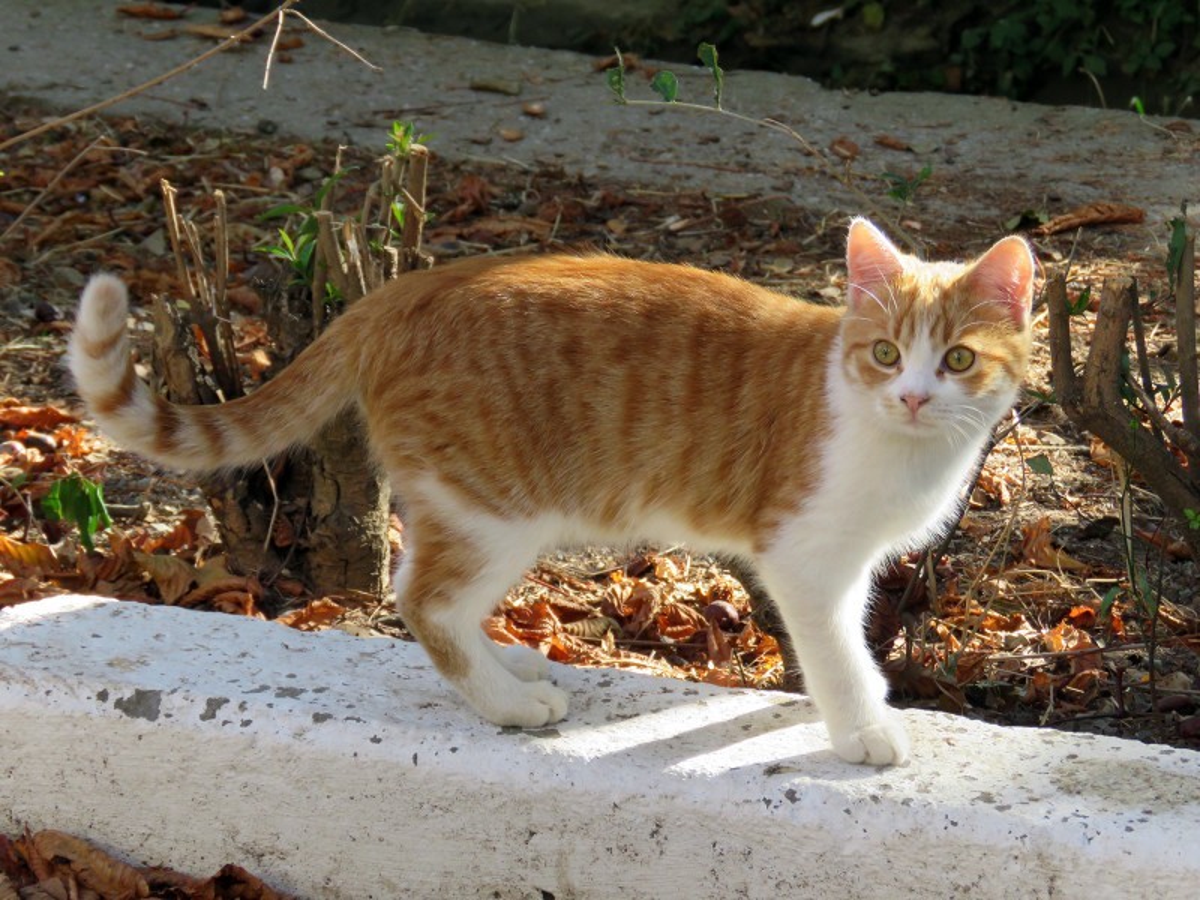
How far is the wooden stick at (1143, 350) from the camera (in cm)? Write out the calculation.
Edge pixels: (1130, 285), (1159, 435)
Physical size ≈ 33.5 cm
Size in pixels = √((1159 - 1130)² + (435 - 285)²) = 153 px
Focal length ≈ 1480 px
Depth = focal length × physical size / size in pixels = 1480 × 33.5 / 153 = 324.1 cm
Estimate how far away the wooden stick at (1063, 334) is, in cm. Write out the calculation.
Edge pixels: (1056, 274), (1070, 414)
Physical size ≈ 28.3 cm
Size in pixels = √((1070 - 1056)² + (414 - 274)²) = 141 px
Depth = focal length × physical size / size in pixels = 1480 × 28.3 / 141 = 297.0 cm
